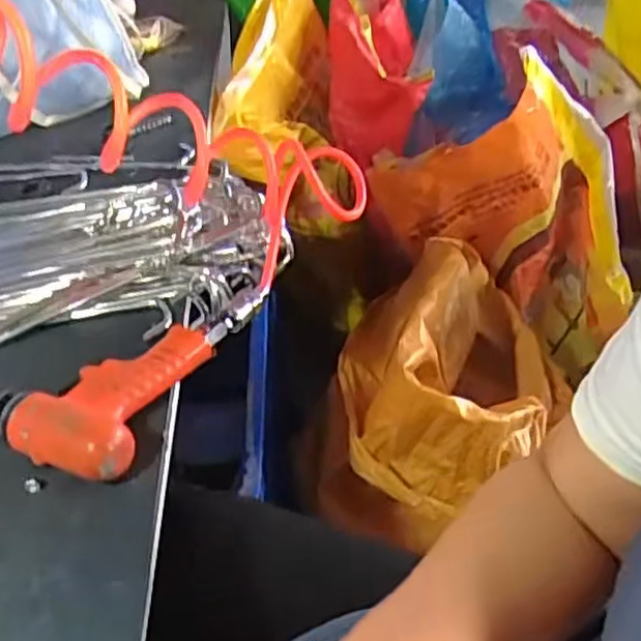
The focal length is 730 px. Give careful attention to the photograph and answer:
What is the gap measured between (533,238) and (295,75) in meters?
0.412

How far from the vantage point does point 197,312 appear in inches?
25.85

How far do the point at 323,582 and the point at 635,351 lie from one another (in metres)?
0.315

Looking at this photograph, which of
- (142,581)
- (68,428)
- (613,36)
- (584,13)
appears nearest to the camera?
(142,581)

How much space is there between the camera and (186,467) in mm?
1036

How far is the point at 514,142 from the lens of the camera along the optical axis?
0.873 m

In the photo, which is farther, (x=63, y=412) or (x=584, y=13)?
(x=584, y=13)

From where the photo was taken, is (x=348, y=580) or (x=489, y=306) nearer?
(x=348, y=580)

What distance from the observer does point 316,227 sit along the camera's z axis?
3.717 feet

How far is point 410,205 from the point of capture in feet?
3.364

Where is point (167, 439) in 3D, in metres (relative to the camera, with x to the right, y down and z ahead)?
(-0.107, 0.083, 0.516)

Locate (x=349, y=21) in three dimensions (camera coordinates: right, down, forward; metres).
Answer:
(0.042, -0.433, 1.061)

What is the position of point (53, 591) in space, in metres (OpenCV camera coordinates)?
(-0.159, 0.161, 0.442)

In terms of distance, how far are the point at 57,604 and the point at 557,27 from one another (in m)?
1.051

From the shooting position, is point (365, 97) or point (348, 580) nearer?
point (348, 580)

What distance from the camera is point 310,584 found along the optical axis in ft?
1.764

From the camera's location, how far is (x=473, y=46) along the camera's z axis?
45.81 inches

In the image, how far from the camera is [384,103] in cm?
103.3

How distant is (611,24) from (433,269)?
506 millimetres

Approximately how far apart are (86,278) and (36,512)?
0.718 ft

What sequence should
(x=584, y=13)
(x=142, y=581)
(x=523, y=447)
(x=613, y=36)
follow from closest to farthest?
1. (x=142, y=581)
2. (x=523, y=447)
3. (x=613, y=36)
4. (x=584, y=13)

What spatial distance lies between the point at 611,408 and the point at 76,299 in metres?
0.465

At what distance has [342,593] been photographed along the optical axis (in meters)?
0.524
